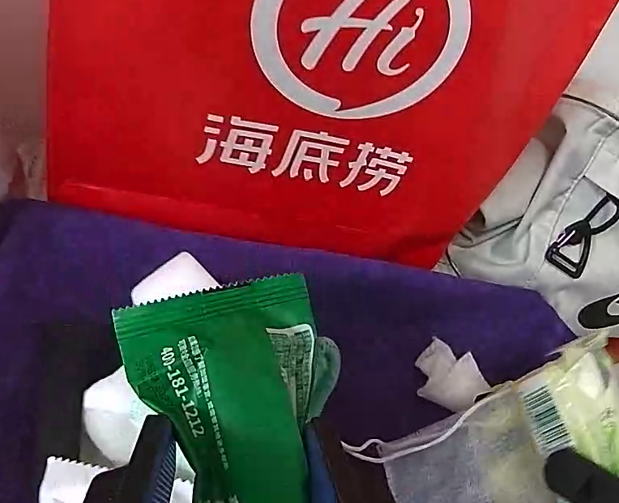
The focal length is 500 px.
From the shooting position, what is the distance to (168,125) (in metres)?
0.192

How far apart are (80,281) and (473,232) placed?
25.1 cm

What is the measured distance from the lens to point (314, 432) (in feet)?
0.354

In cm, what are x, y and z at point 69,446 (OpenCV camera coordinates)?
(-8.6, 7.0, 15.5)

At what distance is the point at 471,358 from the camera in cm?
27.3

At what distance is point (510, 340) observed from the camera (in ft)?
0.987

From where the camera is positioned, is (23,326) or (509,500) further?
(509,500)

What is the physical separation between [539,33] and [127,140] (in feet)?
0.597

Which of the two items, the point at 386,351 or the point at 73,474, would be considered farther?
the point at 386,351

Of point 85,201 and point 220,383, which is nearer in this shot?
point 220,383

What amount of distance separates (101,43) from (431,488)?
0.766ft

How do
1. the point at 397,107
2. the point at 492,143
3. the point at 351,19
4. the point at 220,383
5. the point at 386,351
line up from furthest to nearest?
the point at 386,351 > the point at 492,143 > the point at 397,107 > the point at 351,19 > the point at 220,383

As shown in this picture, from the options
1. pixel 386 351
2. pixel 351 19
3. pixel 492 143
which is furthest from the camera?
pixel 386 351

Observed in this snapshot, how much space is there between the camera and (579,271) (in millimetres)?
311

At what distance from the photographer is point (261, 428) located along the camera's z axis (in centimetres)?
11.0

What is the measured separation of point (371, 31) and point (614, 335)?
0.359 metres

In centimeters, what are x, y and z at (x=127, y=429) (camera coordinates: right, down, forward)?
(-6.3, 6.2, 15.8)

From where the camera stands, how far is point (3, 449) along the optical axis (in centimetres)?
14.1

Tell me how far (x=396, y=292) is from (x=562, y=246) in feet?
0.426

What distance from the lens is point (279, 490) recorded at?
0.102 metres

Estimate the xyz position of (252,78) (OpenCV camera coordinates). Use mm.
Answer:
(-20, -67, 182)

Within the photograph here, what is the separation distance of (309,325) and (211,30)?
0.109 meters

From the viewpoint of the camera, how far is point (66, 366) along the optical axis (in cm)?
17.6
